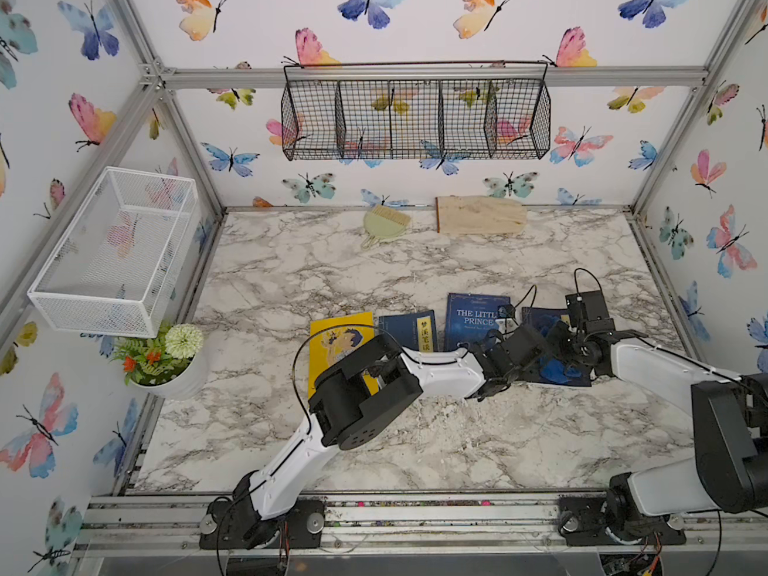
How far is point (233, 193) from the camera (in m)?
1.24
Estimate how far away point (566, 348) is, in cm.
82.2
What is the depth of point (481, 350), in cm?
74.1
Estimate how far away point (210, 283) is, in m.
1.08
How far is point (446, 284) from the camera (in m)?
1.08
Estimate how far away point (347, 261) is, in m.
1.12
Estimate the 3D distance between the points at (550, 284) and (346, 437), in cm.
70.7
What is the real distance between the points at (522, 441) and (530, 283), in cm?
37.8
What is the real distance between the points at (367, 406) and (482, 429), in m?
0.41
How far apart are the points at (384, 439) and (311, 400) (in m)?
0.33
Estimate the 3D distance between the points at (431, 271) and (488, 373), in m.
0.44
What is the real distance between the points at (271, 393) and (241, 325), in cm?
19.0
